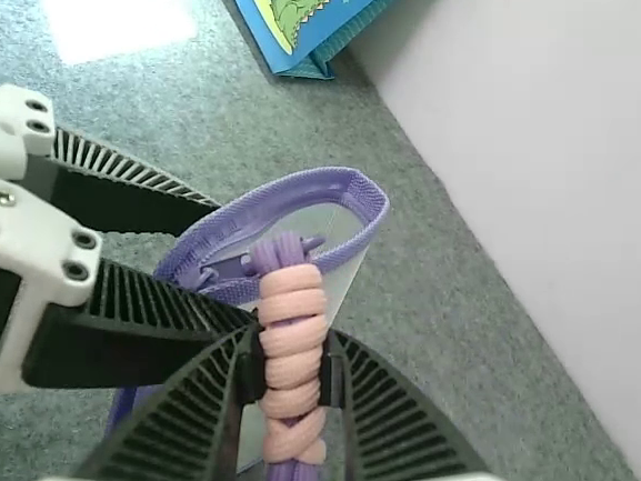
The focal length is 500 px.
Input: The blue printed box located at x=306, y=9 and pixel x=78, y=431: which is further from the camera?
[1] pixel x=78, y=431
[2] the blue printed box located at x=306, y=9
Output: [2]
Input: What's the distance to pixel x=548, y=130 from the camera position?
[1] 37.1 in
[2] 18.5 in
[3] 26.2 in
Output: [2]
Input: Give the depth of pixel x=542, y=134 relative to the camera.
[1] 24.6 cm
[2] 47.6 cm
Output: [2]
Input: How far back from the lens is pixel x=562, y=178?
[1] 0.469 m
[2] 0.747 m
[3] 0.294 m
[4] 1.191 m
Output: [1]
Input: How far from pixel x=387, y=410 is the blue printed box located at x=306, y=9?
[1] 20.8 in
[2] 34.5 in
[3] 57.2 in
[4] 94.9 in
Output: [1]
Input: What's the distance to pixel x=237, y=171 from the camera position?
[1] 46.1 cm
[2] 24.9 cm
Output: [1]
